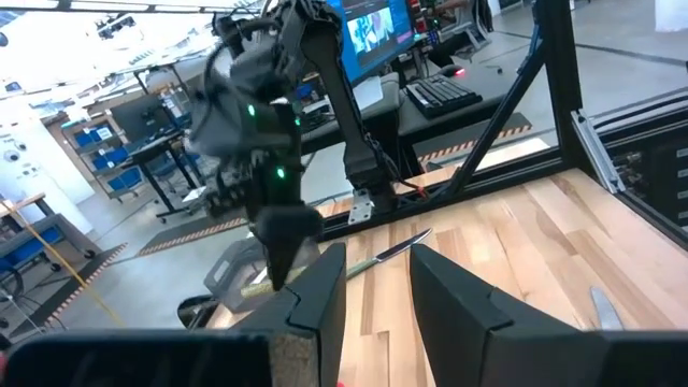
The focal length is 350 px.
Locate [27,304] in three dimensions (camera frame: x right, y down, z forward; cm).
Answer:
(-316.8, 107.0, 341.9)

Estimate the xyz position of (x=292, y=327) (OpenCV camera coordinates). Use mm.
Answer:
(-9, 22, 58)

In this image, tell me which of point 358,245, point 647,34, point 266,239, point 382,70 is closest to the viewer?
point 266,239

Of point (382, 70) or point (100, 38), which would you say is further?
point (100, 38)

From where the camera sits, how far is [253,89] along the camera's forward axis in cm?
37.3

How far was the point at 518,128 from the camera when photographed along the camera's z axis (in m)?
2.839

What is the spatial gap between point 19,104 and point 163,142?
221.8cm

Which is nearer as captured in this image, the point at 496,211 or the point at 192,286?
the point at 496,211

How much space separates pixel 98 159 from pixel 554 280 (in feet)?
20.388

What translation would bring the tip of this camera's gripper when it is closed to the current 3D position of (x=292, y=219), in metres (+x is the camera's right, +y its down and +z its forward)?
(-0.061, 0.003, 0.219)

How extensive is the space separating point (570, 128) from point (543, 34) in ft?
0.546

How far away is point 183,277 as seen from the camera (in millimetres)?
2973

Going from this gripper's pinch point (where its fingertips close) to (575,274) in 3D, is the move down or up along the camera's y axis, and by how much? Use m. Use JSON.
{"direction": "down", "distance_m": 0.078}

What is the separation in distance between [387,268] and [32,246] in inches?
180.45

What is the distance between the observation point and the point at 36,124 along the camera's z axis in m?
4.800

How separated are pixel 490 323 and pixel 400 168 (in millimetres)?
1046

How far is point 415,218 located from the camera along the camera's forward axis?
69.1 centimetres

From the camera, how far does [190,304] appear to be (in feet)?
2.236

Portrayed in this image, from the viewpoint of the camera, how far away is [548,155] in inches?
26.14

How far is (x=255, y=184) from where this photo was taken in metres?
0.374

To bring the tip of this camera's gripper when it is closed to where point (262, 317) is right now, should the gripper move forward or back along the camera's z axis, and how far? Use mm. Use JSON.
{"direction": "back", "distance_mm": 48}

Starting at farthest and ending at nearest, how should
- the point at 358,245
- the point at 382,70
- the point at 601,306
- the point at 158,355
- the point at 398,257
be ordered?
the point at 382,70, the point at 358,245, the point at 398,257, the point at 601,306, the point at 158,355

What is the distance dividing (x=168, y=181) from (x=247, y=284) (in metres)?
5.142

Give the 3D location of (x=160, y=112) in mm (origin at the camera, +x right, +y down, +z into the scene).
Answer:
(-2357, -1067, 4377)

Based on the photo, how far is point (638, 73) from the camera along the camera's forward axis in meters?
2.932

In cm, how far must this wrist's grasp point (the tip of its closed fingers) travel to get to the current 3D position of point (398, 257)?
50.8

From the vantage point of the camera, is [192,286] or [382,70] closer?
[382,70]
